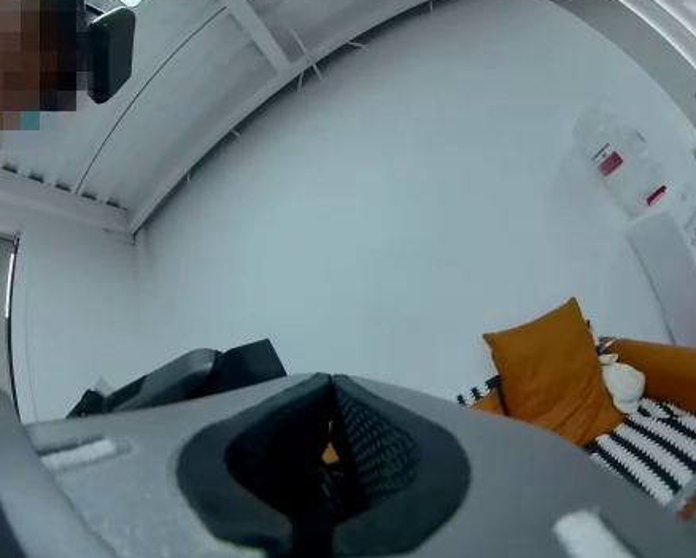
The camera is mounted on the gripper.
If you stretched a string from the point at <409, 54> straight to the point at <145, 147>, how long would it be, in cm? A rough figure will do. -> It's about 210 cm.
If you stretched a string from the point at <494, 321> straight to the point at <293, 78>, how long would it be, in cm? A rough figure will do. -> It's about 196 cm.
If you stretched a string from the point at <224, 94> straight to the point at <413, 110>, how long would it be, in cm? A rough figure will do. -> It's about 139 cm.
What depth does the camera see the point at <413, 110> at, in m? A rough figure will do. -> 1.17 m, roughly.
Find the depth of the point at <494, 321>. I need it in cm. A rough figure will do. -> Its depth is about 97 cm.
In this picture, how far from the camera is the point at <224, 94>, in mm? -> I'd say 1358 mm.
